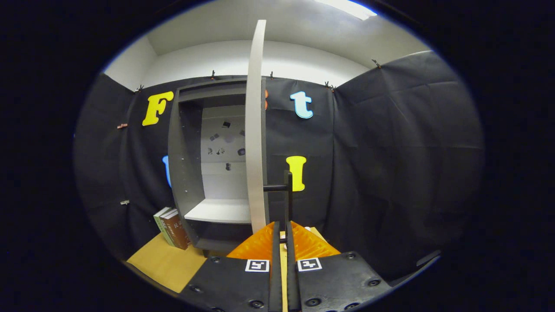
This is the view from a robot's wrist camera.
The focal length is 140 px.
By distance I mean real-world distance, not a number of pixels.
distance from the point at [227, 172] to the point at [224, 243] is roughly twenty-seven centimetres
distance from the point at [179, 237] to the point at [240, 252] is roughly forty-eight centimetres
distance from the point at [226, 164] to the point at [309, 252] is roughly forty-three centimetres
Given the point at [227, 172] and the point at [224, 243], the farther one from the lens is the point at [227, 172].
From the lens, the point at [309, 252] is about seven centimetres away.
From the viewpoint of this photo, the point at [210, 167] is forty-three centimetres away.
Relative to the camera, the point at [179, 237] sits at a depth of thirty-three centimetres.
From the lens, the point at [240, 252] is about seven centimetres away.
